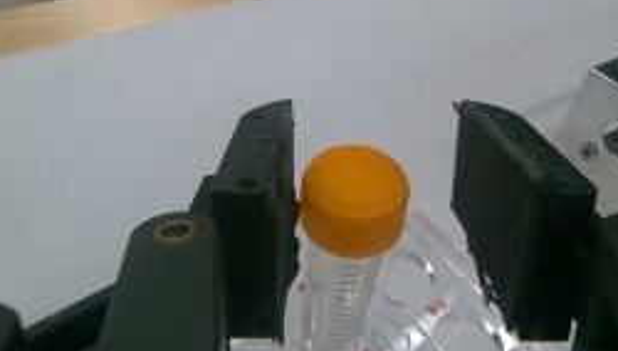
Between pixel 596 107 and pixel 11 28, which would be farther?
pixel 11 28

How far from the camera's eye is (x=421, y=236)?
0.248m

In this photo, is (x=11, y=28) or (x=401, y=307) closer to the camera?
(x=401, y=307)

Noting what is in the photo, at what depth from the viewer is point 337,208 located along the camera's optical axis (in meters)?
0.098

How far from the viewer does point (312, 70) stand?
0.335 metres

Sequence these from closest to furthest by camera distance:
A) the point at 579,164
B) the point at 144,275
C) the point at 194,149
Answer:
the point at 144,275, the point at 579,164, the point at 194,149

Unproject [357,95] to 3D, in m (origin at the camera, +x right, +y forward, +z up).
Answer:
(0.029, 0.320, 0.049)

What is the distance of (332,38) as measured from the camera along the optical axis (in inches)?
14.32

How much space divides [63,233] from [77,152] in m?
0.053

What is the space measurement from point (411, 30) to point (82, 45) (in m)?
0.223

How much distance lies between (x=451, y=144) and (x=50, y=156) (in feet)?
0.684

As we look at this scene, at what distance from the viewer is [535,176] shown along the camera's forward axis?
0.254 feet

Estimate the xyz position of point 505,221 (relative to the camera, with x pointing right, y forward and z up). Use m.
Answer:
(0.032, 0.086, -0.007)

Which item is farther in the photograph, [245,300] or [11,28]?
[11,28]

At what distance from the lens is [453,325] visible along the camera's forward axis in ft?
0.714

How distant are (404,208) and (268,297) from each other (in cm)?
3.4

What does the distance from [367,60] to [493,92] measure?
0.082 meters

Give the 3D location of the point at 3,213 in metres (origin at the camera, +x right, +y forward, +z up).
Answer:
(-0.137, 0.243, -0.017)

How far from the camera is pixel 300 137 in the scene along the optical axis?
29.0 cm

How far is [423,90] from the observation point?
327mm

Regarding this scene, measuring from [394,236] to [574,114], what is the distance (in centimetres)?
17.2

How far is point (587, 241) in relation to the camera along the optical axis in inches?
3.03

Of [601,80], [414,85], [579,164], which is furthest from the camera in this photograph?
[414,85]
